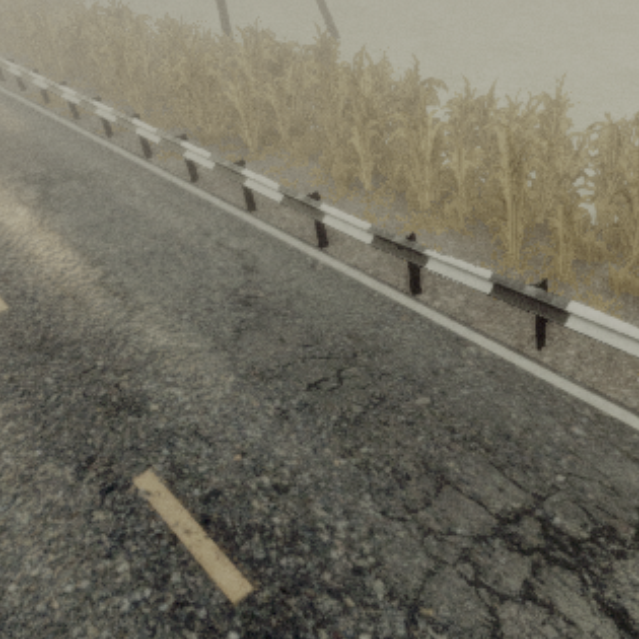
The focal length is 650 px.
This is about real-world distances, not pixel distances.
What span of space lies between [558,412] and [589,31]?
69.4ft

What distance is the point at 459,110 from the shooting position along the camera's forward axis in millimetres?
11373

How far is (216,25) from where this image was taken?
30.6 m

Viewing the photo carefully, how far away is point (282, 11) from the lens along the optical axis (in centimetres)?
3211

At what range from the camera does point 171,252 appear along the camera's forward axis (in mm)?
10092

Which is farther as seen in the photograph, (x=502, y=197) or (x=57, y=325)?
(x=57, y=325)

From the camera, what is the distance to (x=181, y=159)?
13.9m

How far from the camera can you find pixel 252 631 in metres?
4.77

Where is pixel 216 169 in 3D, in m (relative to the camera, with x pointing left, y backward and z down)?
(1.56, -11.18, -2.44)

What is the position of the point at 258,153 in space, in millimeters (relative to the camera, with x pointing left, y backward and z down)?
(1105, -13845, -3389)

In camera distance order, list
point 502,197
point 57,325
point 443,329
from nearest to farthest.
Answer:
point 443,329 < point 502,197 < point 57,325

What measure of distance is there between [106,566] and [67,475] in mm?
1246

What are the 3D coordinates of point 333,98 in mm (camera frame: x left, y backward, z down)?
(-347, -11767, -3916)

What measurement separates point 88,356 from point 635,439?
607 centimetres

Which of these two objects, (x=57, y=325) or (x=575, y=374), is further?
(x=57, y=325)

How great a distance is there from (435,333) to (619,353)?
84.0 inches

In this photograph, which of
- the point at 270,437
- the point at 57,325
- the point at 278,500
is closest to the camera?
the point at 278,500

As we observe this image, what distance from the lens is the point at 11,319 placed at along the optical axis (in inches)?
357

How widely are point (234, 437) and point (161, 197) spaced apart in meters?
6.63

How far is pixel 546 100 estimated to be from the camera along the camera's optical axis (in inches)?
445

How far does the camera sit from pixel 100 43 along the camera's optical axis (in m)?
18.8

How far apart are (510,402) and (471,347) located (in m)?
1.03

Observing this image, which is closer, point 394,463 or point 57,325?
point 394,463
